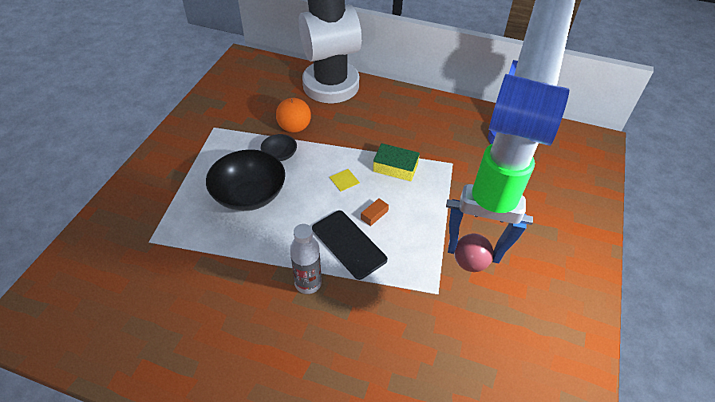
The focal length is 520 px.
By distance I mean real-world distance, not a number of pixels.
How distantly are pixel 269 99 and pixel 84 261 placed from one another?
22.17 inches

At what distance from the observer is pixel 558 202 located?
1086mm

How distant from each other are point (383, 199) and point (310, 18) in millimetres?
436

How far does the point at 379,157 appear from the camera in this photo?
110.8 centimetres

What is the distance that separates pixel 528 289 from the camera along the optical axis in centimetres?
94.8

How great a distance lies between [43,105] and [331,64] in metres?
1.715

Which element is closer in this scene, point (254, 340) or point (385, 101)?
point (254, 340)

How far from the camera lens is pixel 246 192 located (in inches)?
42.56

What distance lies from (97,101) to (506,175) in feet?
7.280

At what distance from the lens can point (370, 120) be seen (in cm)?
124.3

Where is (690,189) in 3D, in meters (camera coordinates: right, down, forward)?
(1.308, -0.045, 2.046)

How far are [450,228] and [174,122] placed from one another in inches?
30.97

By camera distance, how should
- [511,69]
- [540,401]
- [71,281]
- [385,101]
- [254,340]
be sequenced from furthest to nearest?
[385,101] > [511,69] > [71,281] > [254,340] > [540,401]

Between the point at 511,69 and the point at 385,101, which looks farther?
the point at 385,101

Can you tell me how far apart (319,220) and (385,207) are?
13.5 centimetres

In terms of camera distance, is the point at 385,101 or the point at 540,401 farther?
the point at 385,101

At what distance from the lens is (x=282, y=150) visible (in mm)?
1164

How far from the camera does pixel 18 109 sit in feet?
7.500

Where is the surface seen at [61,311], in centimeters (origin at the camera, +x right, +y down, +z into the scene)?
(-51.4, 19.2, 90.4)

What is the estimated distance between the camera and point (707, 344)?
1.620m

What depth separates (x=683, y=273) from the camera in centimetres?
178.9

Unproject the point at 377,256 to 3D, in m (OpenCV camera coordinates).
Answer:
(0.038, 0.104, 0.978)

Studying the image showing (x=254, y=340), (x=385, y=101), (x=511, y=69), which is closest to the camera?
(x=254, y=340)
